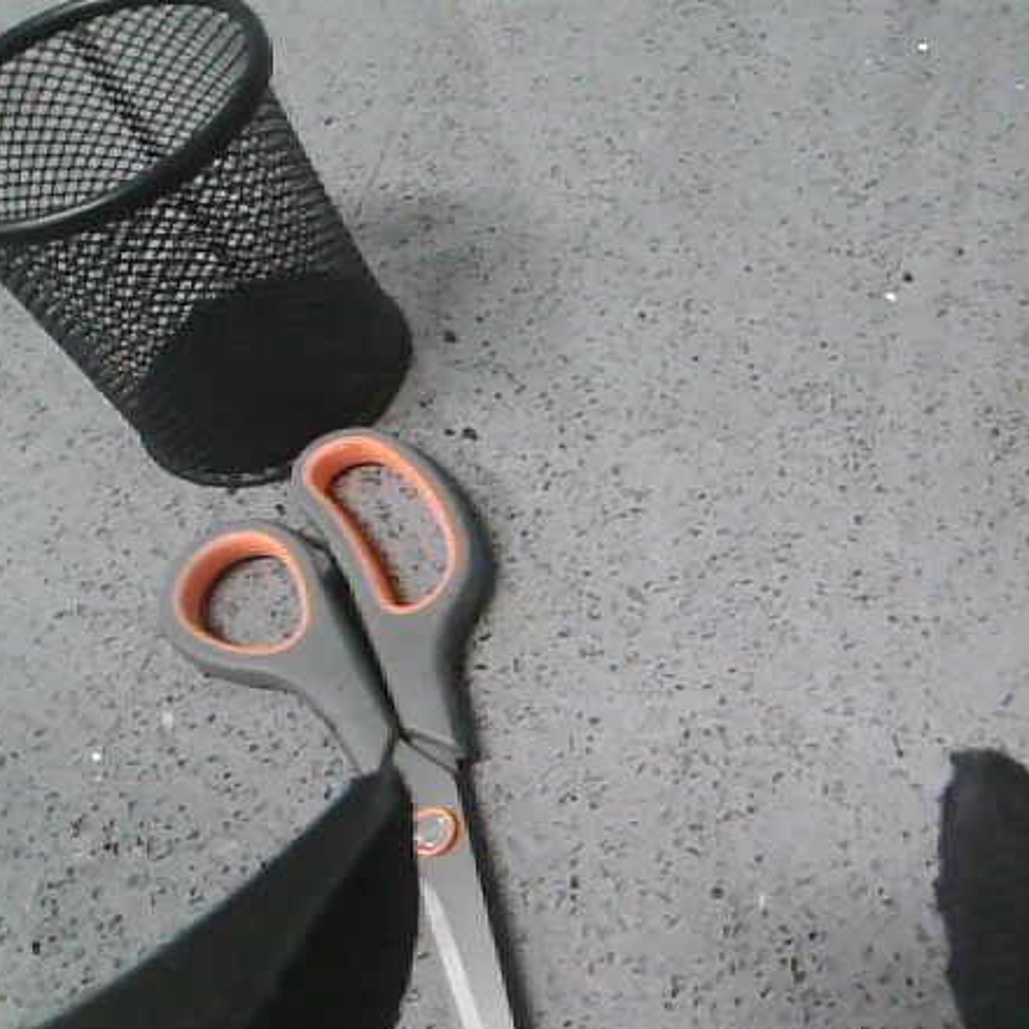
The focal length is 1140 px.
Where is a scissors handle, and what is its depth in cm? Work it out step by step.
Position in the image: (416, 635)
Edge pixels: (357, 615), (490, 553)
Span in the image = √((490 - 357)² + (615 - 553)²) = 147 px
True span ≈ 3.5 cm
Depth = focal length × true span / span in the image = 1140 × 3.5 / 147 = 27.1 cm
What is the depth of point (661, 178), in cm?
36.9
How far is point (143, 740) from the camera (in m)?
0.282
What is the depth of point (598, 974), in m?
0.232
